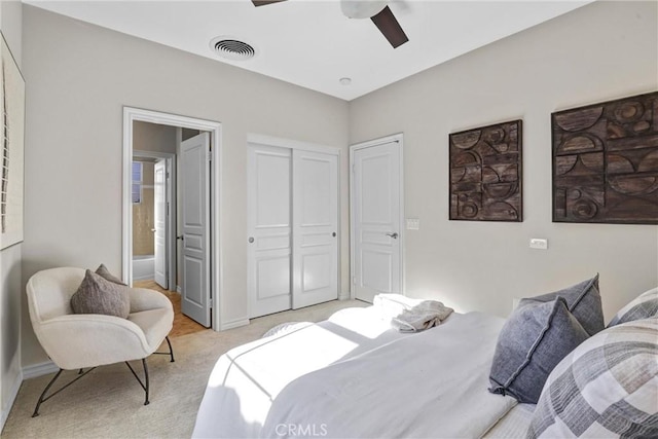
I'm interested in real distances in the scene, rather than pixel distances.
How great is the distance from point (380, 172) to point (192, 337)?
9.14 ft

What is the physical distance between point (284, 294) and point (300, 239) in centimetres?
71

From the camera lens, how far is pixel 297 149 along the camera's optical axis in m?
4.03

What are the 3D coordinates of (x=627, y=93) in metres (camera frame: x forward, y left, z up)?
(2.30, -2.11, 0.89)

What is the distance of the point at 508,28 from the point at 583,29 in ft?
1.74

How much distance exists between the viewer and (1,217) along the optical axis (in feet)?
5.75

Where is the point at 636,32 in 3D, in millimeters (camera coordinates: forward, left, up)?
(2270, -2141, 1301)

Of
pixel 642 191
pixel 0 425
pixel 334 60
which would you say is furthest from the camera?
pixel 334 60

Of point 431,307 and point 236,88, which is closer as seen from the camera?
point 431,307

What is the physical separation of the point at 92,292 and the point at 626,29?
13.4ft

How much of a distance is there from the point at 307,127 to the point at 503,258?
8.66 feet

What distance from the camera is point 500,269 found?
300 cm

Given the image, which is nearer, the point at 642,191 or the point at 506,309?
the point at 642,191

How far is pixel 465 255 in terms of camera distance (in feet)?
10.7

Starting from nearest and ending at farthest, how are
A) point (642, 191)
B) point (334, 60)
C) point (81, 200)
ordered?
point (642, 191)
point (81, 200)
point (334, 60)

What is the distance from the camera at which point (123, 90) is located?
9.22 feet

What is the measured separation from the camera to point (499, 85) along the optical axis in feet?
9.82

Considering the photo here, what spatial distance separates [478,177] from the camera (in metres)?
3.12

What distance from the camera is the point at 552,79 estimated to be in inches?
105

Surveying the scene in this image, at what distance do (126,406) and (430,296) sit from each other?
111 inches

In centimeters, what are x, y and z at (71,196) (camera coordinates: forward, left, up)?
(258, 204, 18)

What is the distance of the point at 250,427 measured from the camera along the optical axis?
112 centimetres

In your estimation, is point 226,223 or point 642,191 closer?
point 642,191
